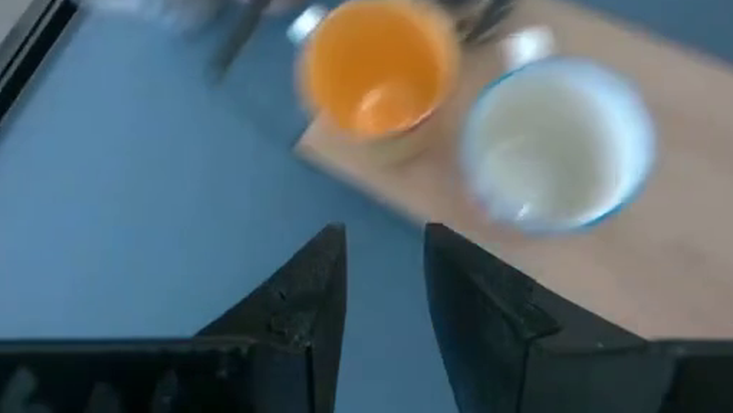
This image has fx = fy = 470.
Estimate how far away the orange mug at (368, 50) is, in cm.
26.0
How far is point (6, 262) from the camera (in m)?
0.435
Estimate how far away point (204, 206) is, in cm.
41.3
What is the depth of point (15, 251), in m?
0.437
